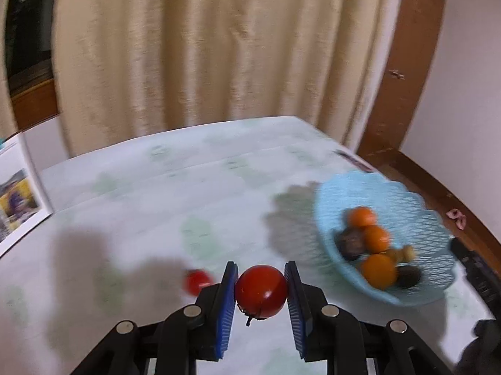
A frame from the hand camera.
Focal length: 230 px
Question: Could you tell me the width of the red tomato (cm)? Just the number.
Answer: 2.6

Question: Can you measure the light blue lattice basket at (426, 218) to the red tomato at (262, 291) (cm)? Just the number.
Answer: 31.0

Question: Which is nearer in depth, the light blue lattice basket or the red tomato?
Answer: red tomato

